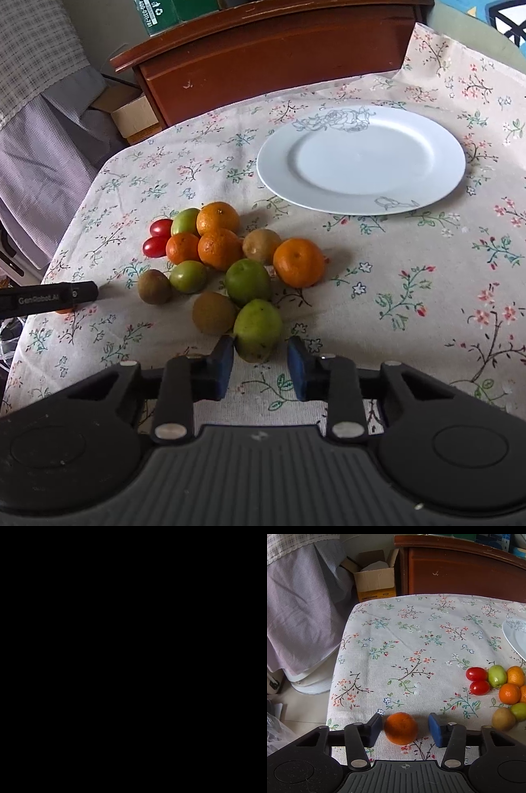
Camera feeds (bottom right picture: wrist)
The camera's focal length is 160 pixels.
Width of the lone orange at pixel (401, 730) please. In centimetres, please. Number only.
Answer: 3.1
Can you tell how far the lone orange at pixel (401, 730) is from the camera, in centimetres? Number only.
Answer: 13.8
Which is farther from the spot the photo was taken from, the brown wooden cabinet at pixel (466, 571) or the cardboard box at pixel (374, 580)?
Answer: cardboard box
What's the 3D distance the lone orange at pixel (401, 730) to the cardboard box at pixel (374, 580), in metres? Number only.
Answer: 0.462
